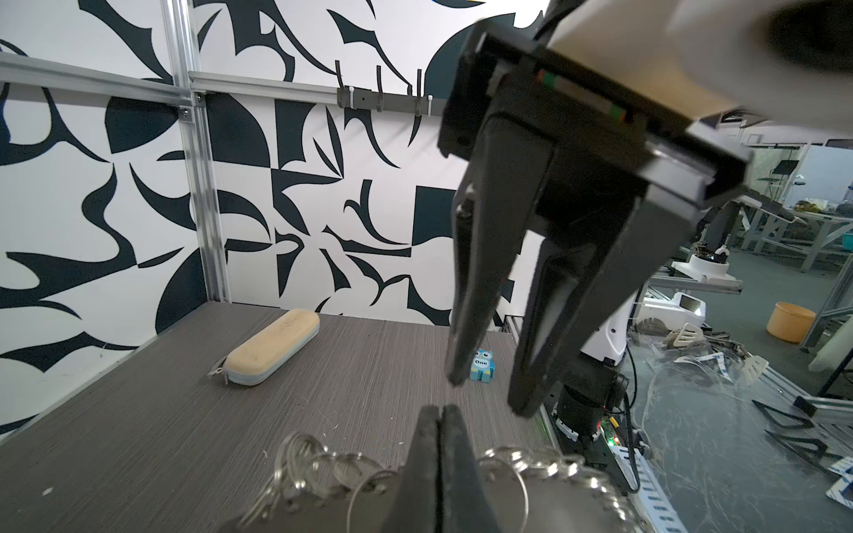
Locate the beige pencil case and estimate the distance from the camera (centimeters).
(273, 347), 51.1 centimeters

